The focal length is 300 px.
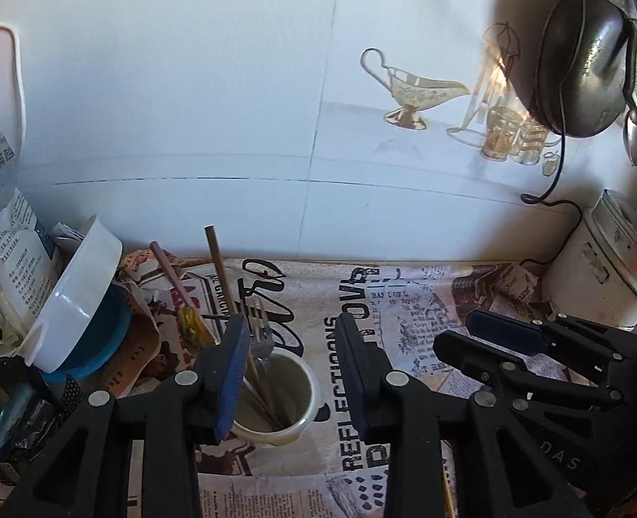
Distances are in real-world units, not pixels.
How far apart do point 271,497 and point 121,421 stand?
269mm

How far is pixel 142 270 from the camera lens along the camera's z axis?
0.325 m

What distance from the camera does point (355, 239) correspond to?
40.5 cm

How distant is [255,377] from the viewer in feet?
0.840

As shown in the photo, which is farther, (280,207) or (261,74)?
(280,207)

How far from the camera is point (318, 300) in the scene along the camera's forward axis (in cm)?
42.9

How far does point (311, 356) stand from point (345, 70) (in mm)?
328

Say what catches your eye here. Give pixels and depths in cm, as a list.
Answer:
- cup [276, 400]: 26.3 cm
- tilted white bowl [73, 294]: 18.8 cm

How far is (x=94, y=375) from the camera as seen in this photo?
259 millimetres

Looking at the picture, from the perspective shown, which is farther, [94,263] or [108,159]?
[108,159]

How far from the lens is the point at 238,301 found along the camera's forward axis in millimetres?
398

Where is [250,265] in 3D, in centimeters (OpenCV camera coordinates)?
(-8.4, 0.8, 36.3)

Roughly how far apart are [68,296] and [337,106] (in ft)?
1.008

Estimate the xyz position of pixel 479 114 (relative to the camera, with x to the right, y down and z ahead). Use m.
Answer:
(0.196, -0.167, 0.288)

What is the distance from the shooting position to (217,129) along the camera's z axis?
268 millimetres

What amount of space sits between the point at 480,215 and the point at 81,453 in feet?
1.603

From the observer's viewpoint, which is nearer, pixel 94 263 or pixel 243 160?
pixel 94 263

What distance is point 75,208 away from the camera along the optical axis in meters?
0.291
